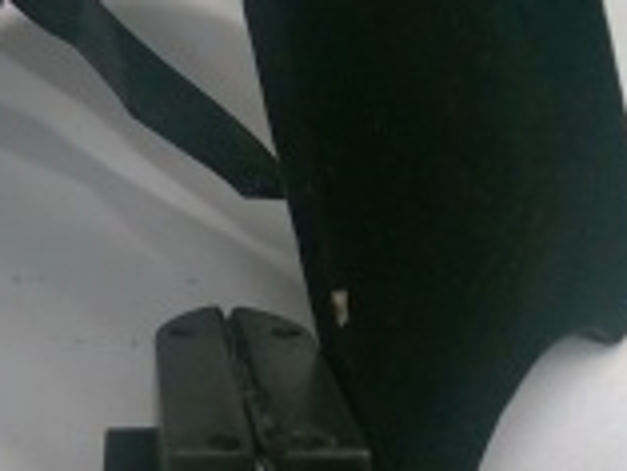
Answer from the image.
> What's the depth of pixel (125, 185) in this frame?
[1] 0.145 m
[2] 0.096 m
1
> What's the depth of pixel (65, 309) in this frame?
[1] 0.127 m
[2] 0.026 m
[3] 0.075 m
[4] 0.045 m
1
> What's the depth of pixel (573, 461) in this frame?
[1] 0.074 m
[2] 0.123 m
2
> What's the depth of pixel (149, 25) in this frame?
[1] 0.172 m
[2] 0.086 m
1
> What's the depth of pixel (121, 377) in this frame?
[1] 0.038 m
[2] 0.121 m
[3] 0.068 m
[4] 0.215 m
2
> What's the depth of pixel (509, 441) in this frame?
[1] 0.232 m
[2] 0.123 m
2
